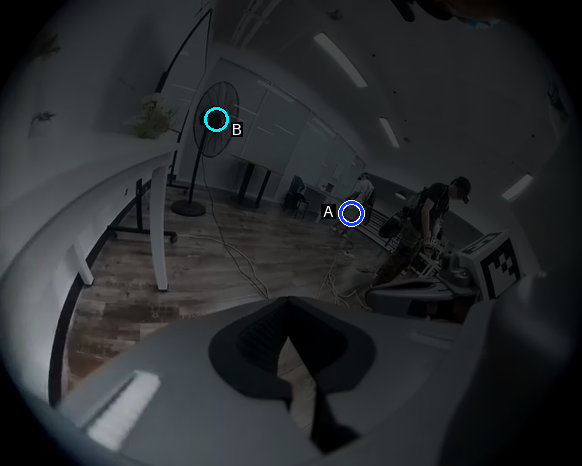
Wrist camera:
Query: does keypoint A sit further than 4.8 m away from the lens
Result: Nope
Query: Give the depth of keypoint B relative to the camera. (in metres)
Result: Approximately 1.05 m
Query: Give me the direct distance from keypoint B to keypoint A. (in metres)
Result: Approximately 3.00 m
